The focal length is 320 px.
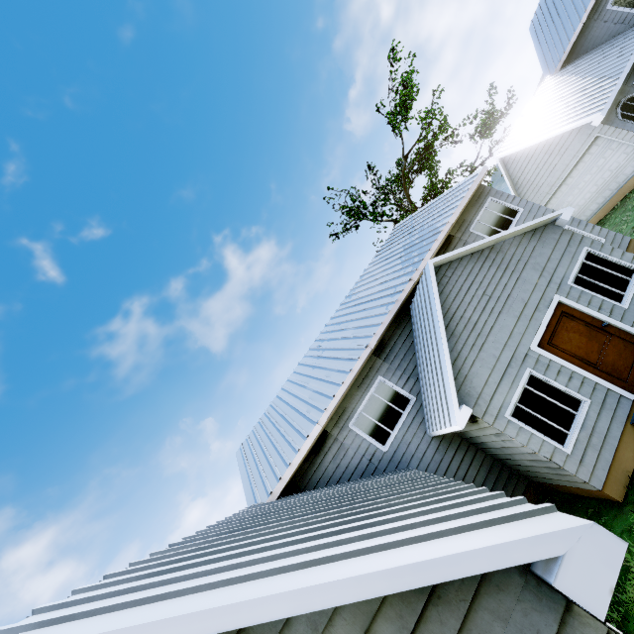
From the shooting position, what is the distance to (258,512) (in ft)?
22.9

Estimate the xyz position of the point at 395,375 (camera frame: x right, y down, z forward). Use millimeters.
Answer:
(2684, 2009, 10805)

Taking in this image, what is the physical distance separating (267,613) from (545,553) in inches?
73.8

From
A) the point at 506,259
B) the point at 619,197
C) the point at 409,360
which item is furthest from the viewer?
the point at 619,197

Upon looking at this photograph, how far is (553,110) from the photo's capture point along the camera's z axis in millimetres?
17125

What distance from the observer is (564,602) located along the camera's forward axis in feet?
7.13

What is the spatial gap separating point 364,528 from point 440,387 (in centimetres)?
548

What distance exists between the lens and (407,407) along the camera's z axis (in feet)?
34.0

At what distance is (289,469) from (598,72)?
24028 mm

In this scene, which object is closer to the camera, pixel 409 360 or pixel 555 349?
pixel 555 349

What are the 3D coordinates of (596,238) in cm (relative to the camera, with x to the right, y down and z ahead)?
(1056, -297, 1196)

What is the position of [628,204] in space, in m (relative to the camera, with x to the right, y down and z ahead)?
(15.09, -5.45, 15.35)

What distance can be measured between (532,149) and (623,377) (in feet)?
49.2

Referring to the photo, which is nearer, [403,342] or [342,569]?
[342,569]

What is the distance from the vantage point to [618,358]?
7.47 meters

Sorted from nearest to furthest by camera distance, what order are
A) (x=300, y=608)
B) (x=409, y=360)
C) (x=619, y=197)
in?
(x=300, y=608), (x=409, y=360), (x=619, y=197)

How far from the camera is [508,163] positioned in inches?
725

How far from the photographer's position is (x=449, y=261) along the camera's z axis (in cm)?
892

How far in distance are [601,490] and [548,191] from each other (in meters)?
17.7

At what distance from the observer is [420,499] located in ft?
13.9

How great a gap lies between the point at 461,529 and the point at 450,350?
5.92 metres

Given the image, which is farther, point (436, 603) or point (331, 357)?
point (331, 357)

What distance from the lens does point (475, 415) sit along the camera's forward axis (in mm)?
7305
